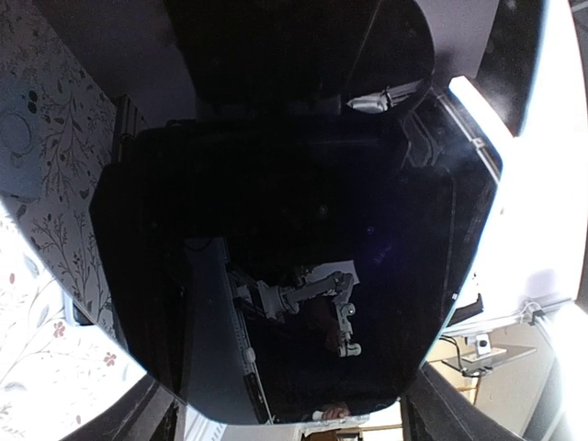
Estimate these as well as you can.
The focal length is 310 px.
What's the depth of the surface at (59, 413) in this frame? roughly 19.0cm
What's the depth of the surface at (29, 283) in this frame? roughly 20.3cm
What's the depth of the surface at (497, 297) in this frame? roughly 72.5cm
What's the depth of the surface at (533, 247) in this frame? roughly 66.2cm
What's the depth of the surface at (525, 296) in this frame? roughly 70.6cm
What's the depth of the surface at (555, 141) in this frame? roughly 56.7cm
